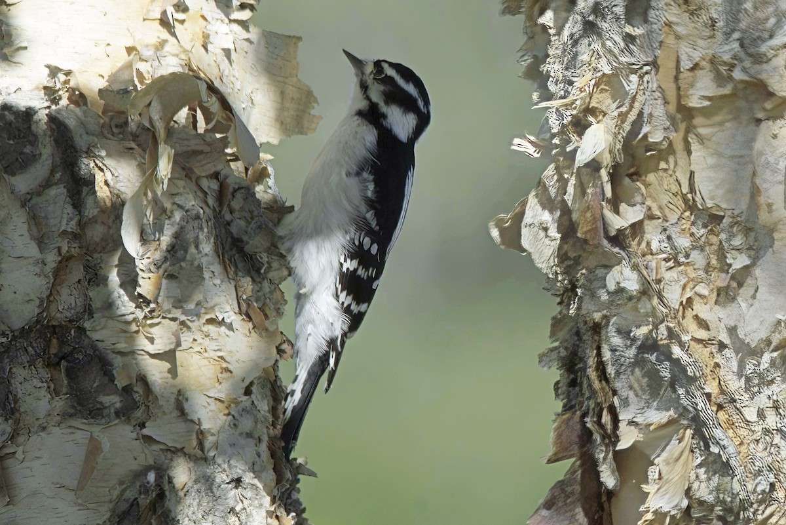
The bird at x=348, y=222 and the spot at x=673, y=219: which one is nearer to the camera?
(A) the bird at x=348, y=222 (B) the spot at x=673, y=219
Answer:
B
Checking: how far is the spot at x=673, y=219 from the bird at x=348, y=222?
(A) 7.7 cm (B) 13.0 cm
Answer:
B
Based on this photo, what's the distance between the spot at x=116, y=400 and the spot at x=22, y=80?
(A) 1.9 cm (B) 8.2 cm (C) 4.0 cm (D) 17.1 cm
Answer:
B
Camera distance of the spot at x=22, y=80?
(A) 3.3 cm (B) 12.9 cm (C) 25.7 cm (D) 6.5 cm
Answer:
C
How far is the spot at x=116, y=400 from where the picture was taken?
(A) 17.3 cm (B) 7.9 cm (C) 11.7 cm (D) 25.5 cm
Answer:
D
How far is the spot at x=688, y=82 from me, looking through this camera?
(A) 26.3 cm (B) 13.3 cm
Answer:
A
